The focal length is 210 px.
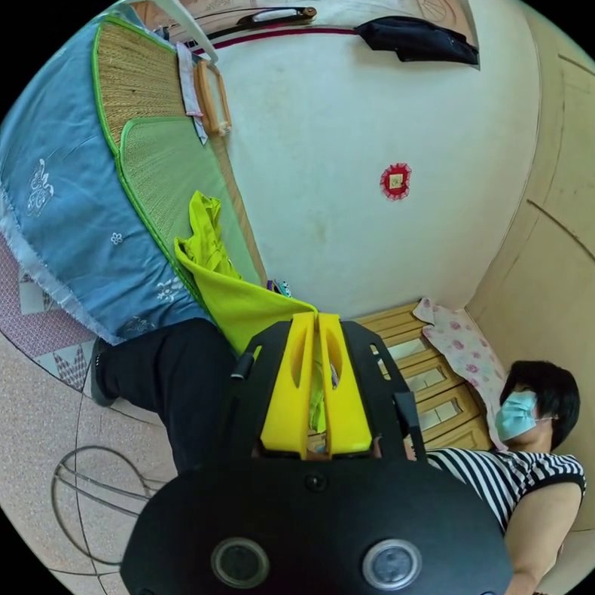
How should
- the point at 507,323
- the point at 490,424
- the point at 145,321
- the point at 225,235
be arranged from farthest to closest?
the point at 507,323 > the point at 490,424 > the point at 225,235 > the point at 145,321

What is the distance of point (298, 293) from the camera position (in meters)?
2.128

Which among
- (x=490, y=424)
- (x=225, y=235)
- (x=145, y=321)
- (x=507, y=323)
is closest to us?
(x=145, y=321)

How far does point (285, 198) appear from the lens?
1484 mm

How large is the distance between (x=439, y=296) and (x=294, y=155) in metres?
2.610

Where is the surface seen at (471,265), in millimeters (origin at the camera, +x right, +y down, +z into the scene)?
(2356, -511, 2261)

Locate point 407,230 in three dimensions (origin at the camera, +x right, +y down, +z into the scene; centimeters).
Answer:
(102.7, -66.5, 178.9)

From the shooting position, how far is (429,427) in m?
1.522

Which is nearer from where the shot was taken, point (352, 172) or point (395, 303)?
point (352, 172)

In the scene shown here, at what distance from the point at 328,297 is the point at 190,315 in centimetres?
184.2

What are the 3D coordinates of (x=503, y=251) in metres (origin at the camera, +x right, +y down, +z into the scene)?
(2.846, -0.761, 2.038)

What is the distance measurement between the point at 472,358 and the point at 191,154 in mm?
2868

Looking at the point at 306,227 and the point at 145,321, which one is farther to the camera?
the point at 306,227

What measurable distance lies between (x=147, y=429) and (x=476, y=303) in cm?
423.0

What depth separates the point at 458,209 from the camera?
5.447 feet

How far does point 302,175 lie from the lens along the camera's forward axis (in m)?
1.383

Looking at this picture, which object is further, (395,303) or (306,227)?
(395,303)

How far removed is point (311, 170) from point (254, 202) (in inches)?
18.45

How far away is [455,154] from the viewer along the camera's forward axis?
4.203 ft

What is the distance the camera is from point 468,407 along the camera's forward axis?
1536 millimetres

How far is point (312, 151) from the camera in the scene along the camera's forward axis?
1.267m

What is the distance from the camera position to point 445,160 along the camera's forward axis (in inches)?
52.14

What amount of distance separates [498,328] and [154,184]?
12.600 feet
